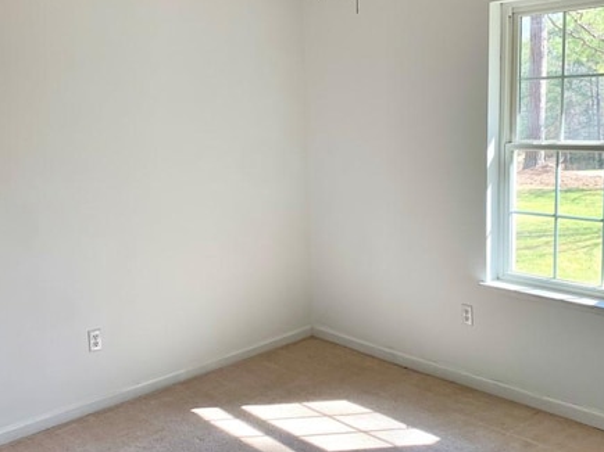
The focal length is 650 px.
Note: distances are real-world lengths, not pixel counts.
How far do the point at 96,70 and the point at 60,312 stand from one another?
122 centimetres

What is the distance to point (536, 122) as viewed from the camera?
10.5ft

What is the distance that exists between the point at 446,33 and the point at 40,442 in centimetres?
285

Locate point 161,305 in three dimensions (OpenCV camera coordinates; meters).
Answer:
(-0.78, 0.44, 3.67)

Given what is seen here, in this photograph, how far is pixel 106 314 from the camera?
3.46 m

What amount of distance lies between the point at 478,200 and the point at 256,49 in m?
1.60

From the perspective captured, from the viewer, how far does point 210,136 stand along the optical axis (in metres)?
3.75

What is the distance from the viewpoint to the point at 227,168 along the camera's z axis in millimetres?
3857

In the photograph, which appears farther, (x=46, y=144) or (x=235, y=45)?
(x=235, y=45)

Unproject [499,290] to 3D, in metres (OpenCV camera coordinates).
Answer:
(1.02, 0.33, 3.34)

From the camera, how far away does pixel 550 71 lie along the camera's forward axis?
309cm

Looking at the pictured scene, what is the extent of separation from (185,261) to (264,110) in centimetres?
104

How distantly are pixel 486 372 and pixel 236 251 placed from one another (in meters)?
1.61

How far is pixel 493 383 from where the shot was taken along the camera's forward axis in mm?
3454

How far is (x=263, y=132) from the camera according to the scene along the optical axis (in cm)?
400

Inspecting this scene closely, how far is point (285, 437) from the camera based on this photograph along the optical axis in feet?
10.2

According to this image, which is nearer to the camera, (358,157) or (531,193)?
(531,193)

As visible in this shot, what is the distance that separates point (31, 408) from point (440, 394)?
207cm

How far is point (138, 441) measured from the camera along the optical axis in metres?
3.12

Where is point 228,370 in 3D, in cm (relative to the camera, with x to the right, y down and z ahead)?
(-44, 86, 391)

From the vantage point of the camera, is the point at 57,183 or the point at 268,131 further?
the point at 268,131
